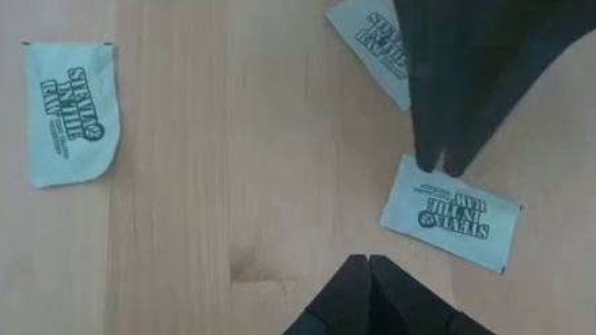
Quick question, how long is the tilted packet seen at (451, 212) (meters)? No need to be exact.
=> Looks like 0.06 meters.
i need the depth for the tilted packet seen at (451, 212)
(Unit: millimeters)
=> Roughly 198 millimeters from the viewpoint.
